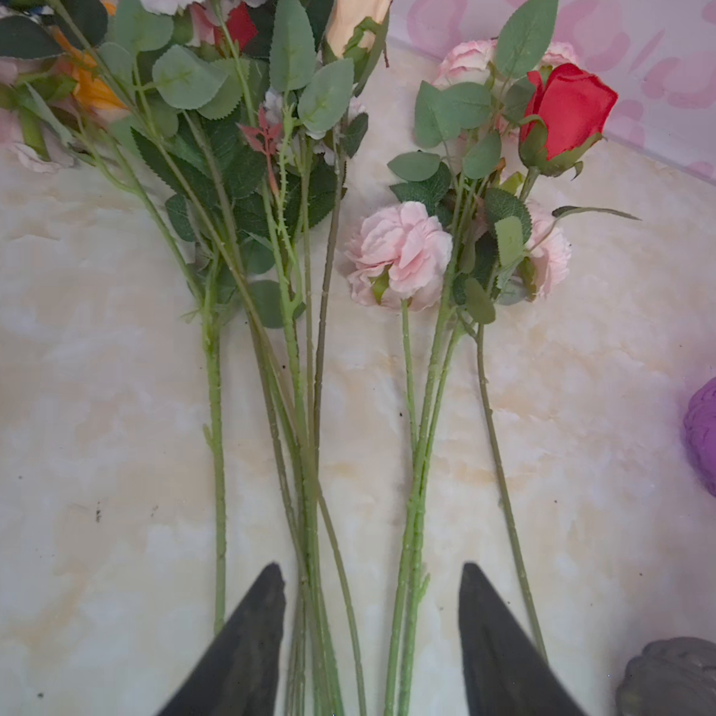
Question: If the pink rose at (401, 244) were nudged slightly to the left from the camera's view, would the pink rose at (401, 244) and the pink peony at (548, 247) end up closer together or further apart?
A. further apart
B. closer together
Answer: A

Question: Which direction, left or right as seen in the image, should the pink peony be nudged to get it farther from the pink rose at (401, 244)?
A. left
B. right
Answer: B

